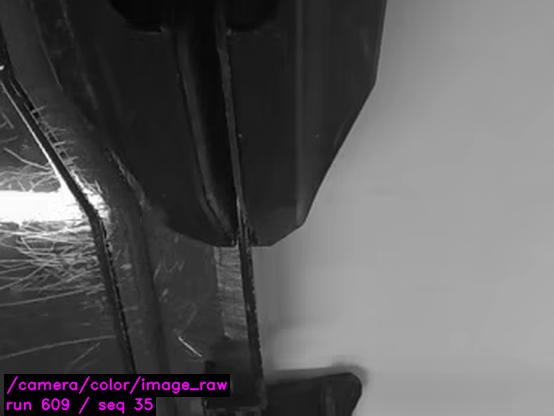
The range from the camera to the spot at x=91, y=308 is 10.9 cm.
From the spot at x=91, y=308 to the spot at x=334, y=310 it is 4.4 cm.
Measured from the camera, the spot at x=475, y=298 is 12.0 cm away.
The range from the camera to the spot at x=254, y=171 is 7.4 cm.
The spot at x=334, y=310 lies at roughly 12.1 cm from the camera.
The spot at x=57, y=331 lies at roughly 11.0 cm from the camera.
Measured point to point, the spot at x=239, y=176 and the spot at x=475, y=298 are 6.5 cm apart.
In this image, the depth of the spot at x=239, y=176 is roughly 7.5 cm.
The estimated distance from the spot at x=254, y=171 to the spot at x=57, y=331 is 5.7 cm.
